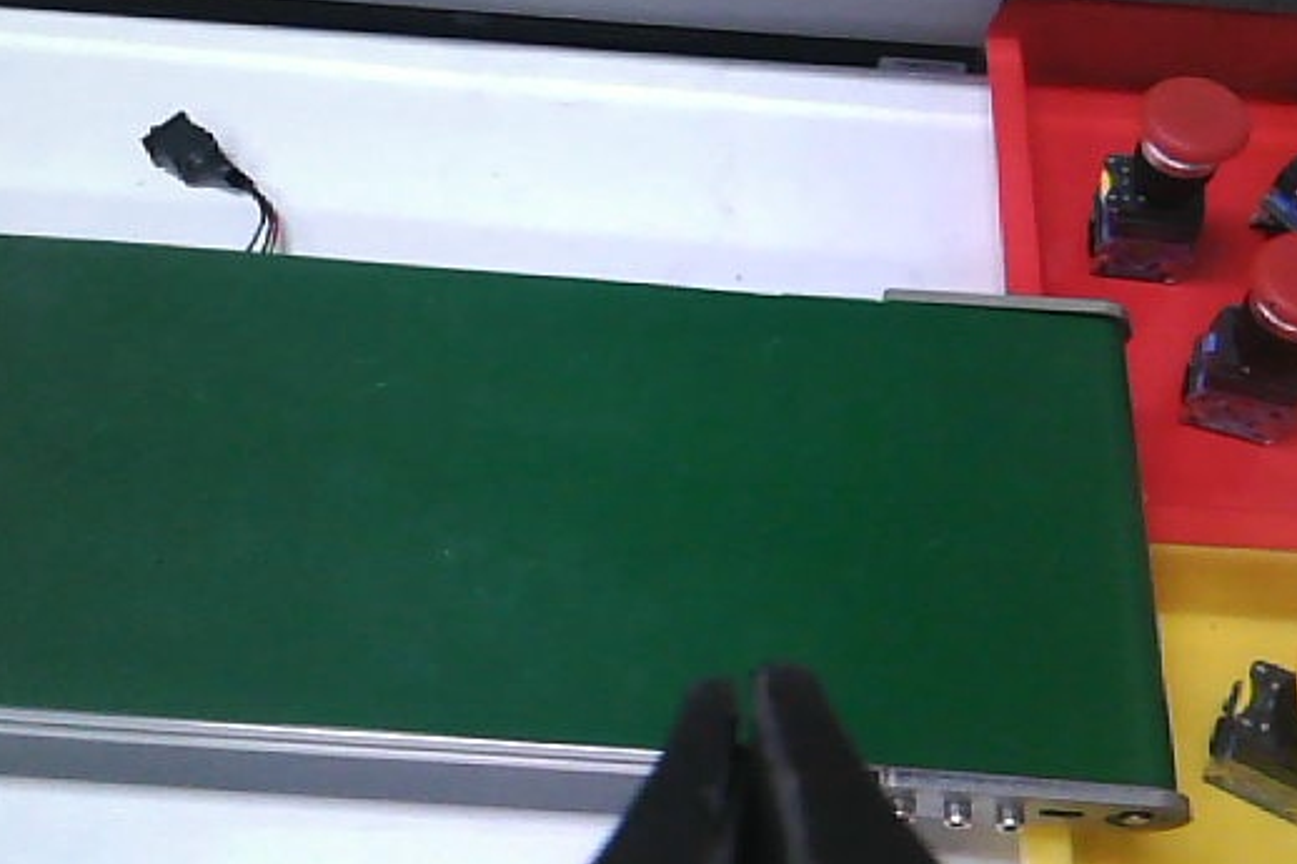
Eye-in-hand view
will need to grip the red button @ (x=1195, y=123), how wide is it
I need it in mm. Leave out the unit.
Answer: 35
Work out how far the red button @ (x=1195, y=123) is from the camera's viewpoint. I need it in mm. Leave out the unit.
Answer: 420
